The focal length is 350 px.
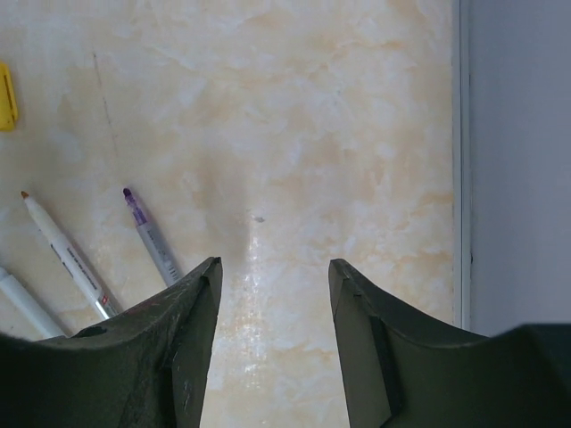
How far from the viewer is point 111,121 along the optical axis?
0.226 m

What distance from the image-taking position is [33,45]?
0.213 metres

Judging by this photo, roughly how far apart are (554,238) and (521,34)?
17.0 centimetres

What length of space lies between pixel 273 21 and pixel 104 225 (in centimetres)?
18.6

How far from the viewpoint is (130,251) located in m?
0.232

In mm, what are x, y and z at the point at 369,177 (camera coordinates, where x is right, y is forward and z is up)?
(67, 280, 31)

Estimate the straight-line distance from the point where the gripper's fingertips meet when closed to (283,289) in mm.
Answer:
119

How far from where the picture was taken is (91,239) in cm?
22.5

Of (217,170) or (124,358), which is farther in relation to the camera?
(217,170)

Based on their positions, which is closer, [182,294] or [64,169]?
[182,294]

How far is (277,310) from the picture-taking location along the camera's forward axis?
262mm

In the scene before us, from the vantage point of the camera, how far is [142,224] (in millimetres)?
228

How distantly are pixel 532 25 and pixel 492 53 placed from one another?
0.031m

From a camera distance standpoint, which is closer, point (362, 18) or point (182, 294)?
point (182, 294)

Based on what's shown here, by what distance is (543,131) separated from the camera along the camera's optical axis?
274mm

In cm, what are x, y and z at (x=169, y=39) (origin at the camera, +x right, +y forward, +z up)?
(-7.8, 23.4, 12.0)

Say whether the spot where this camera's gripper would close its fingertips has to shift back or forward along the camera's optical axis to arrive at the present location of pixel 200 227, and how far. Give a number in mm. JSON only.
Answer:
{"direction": "forward", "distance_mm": 95}

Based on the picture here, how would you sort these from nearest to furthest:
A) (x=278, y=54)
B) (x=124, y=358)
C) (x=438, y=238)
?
(x=124, y=358)
(x=278, y=54)
(x=438, y=238)

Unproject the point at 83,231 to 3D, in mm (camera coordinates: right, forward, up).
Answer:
(-130, 224, -9)

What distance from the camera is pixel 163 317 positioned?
0.083m

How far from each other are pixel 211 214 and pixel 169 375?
0.174 meters

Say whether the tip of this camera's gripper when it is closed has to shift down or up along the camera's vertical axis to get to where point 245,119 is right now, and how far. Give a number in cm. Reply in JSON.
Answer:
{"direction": "up", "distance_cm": 9.0}

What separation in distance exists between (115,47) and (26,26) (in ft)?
0.164

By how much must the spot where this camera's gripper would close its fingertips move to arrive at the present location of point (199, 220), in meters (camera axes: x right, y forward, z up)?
(-0.056, 0.095, 0.018)

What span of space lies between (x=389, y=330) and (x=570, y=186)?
269 mm

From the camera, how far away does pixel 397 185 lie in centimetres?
28.7

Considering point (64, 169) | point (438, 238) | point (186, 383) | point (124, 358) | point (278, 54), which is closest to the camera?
point (124, 358)
